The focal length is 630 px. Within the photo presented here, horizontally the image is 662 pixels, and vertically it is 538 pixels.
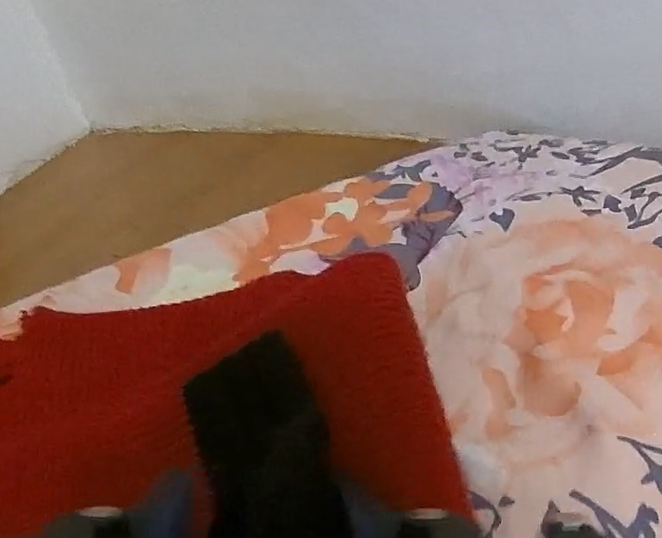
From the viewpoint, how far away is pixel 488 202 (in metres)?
0.299

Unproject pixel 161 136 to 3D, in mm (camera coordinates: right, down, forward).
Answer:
(-145, -118, 542)

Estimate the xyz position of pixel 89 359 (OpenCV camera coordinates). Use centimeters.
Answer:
(-10.5, 3.8, 26.5)

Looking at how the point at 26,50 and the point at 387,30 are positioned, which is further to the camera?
the point at 26,50

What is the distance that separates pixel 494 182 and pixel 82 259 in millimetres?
258

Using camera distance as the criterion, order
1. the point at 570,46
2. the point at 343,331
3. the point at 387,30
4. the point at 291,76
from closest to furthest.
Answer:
the point at 343,331, the point at 570,46, the point at 387,30, the point at 291,76

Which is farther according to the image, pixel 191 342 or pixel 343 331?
pixel 191 342

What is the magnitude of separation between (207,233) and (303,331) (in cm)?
15.2

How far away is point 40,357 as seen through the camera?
27.4 centimetres

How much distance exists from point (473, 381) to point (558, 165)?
0.141 meters

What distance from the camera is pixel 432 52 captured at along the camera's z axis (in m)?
0.372

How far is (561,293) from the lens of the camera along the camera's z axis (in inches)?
9.28

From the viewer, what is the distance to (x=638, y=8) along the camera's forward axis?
0.927ft

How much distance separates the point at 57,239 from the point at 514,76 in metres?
0.322

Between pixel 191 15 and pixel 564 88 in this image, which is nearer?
pixel 564 88

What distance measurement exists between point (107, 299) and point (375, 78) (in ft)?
0.723

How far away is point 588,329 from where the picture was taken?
0.219 metres

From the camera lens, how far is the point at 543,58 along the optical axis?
332 mm

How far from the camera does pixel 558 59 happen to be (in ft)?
1.075

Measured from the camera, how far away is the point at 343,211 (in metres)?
0.337

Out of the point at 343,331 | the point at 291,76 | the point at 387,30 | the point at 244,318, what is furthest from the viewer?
the point at 291,76

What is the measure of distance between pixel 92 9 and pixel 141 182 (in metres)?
0.181

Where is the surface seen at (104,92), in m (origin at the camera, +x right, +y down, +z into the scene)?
(-0.211, -0.173, 0.572)
